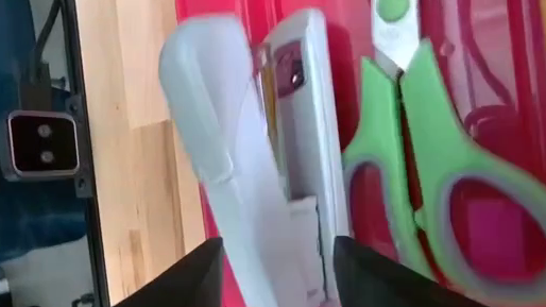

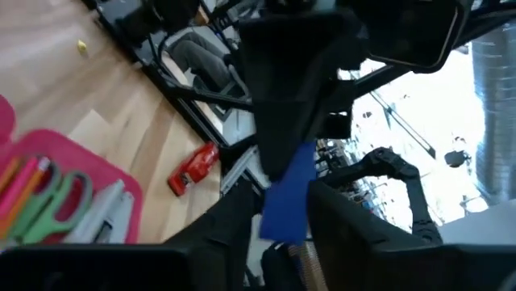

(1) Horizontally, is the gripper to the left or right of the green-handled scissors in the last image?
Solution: Right
